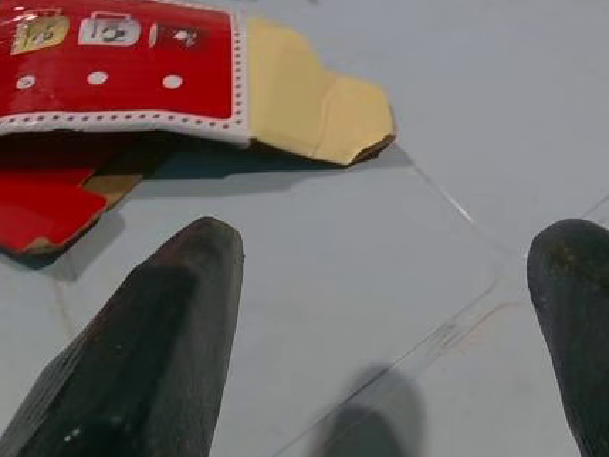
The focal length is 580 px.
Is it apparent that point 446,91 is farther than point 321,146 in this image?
Yes

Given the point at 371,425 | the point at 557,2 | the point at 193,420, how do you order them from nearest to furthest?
the point at 193,420 → the point at 371,425 → the point at 557,2

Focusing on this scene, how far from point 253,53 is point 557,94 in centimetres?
13.2

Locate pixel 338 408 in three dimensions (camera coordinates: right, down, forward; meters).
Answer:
(0.008, 0.042, 0.135)

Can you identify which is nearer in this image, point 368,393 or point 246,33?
point 368,393

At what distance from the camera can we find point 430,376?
0.466 ft

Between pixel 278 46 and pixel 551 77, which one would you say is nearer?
pixel 278 46

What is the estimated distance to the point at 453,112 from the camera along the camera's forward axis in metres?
0.221

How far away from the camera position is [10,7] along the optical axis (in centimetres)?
19.5

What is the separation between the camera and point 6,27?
19.0 cm

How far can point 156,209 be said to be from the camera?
0.173 metres

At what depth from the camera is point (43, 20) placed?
0.190 m

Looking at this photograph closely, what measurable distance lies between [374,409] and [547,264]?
0.200 feet

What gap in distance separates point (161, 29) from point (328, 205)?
8.2 centimetres

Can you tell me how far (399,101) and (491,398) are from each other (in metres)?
0.124

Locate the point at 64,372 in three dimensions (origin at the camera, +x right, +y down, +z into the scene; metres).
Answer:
(-0.027, 0.016, 0.066)

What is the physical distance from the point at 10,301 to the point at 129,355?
100 millimetres

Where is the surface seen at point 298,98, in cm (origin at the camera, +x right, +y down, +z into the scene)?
(-0.2, -4.3, 19.1)

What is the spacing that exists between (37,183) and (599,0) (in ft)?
0.983

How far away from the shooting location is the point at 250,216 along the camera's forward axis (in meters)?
0.174

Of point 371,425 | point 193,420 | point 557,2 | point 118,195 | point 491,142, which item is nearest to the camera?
point 193,420

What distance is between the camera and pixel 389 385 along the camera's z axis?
140mm

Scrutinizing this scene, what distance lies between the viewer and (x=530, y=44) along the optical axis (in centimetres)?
26.6
